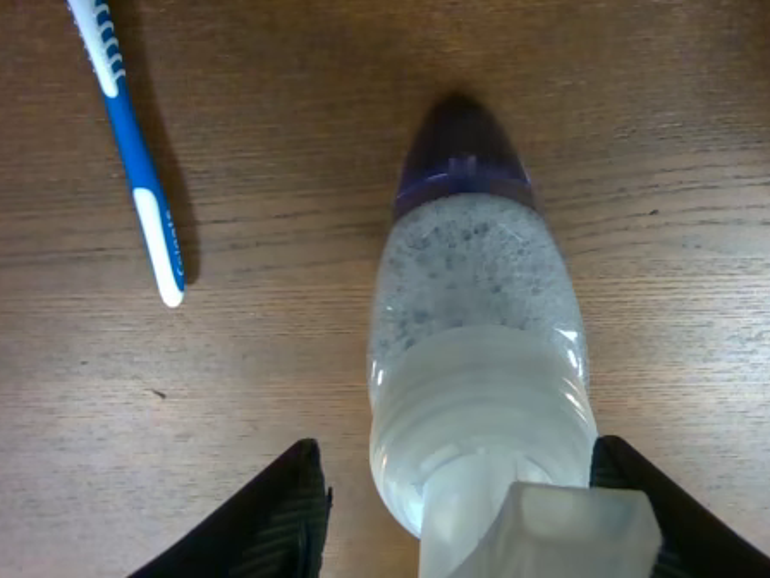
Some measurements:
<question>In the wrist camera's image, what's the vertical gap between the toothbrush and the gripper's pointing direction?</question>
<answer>Up: 0.062 meters.</answer>
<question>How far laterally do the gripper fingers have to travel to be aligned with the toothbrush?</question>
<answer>Left: 0.111 meters.</answer>
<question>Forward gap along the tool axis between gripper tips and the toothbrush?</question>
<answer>0.113 meters.</answer>
